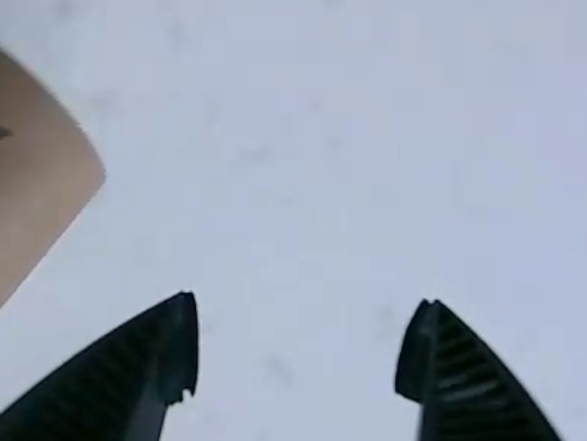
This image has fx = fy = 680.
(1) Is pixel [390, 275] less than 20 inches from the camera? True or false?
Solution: true
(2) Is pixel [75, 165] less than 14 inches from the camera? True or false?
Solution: true
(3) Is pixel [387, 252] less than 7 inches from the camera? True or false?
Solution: false
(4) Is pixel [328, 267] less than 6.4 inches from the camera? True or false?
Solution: false
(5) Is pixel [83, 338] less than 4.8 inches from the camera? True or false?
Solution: false
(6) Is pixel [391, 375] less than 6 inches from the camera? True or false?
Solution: false
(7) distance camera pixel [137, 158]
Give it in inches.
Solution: about 8.6 inches
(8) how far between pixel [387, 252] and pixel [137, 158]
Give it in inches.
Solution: about 4.8 inches
